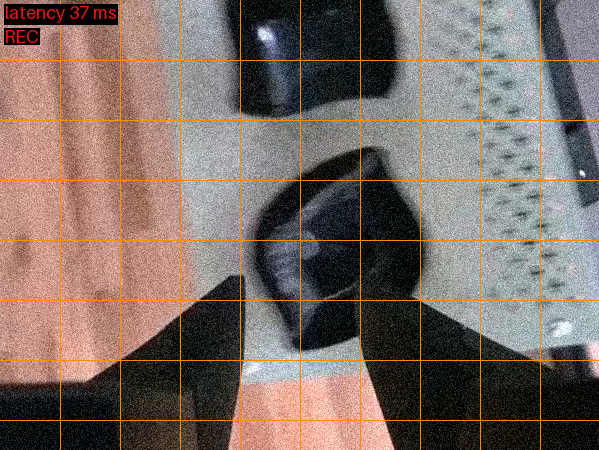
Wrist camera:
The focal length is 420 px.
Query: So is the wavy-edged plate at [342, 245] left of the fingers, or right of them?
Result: right
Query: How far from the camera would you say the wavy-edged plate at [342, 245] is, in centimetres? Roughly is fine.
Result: 23 cm
